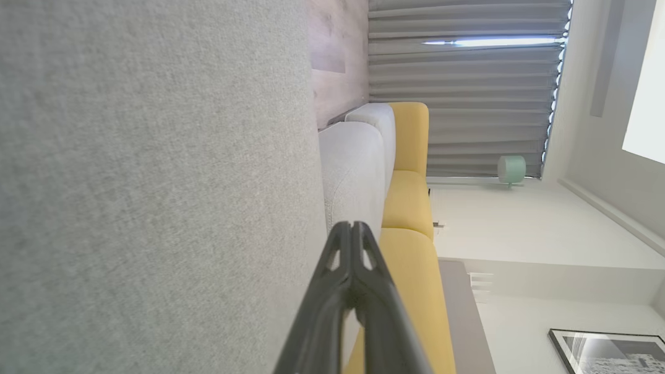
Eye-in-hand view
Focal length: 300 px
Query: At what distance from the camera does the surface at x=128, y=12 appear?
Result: About 0.121 m
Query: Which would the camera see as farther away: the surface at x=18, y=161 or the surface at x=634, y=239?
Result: The surface at x=634, y=239
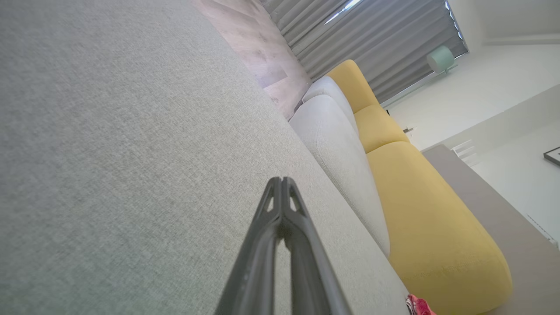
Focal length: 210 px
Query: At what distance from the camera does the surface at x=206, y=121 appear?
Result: About 0.214 m
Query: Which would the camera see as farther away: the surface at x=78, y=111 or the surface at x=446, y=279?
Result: The surface at x=446, y=279
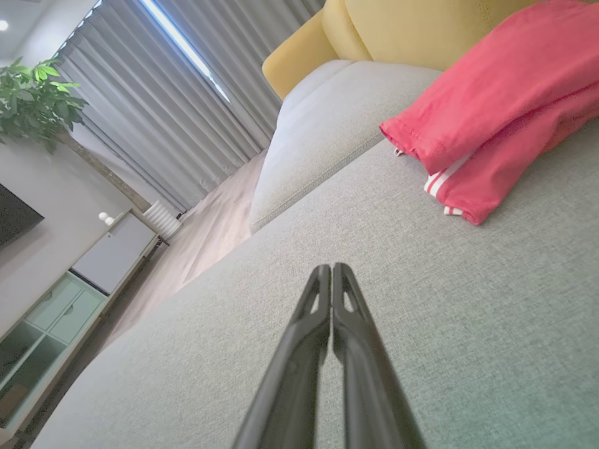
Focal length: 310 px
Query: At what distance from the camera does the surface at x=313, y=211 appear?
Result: About 0.376 m
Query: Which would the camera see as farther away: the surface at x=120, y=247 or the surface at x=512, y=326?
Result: The surface at x=120, y=247
